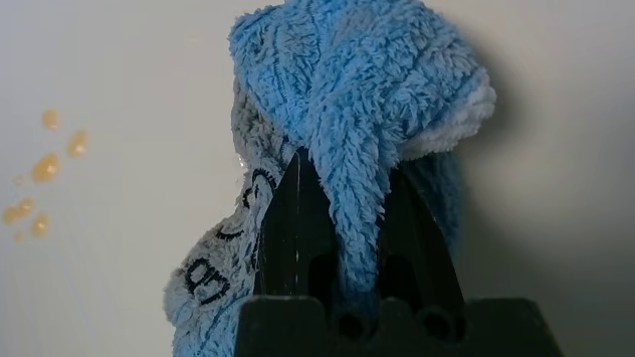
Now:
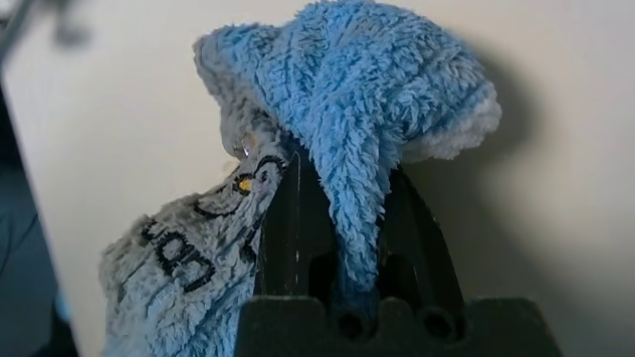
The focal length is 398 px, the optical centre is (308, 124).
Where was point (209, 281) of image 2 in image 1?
moved
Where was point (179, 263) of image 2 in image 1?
moved
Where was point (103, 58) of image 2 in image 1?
out of view
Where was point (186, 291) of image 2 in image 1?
moved
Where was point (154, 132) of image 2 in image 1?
out of view
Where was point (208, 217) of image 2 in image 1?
moved
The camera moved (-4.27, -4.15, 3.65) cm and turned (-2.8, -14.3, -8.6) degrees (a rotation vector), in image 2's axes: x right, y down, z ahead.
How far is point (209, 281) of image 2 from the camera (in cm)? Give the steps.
In image 1: it moved, so can't triangulate
Estimated depth ≈ 11.3 cm
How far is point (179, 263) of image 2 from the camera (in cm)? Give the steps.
In image 1: it moved, so can't triangulate
Estimated depth ≈ 11.9 cm
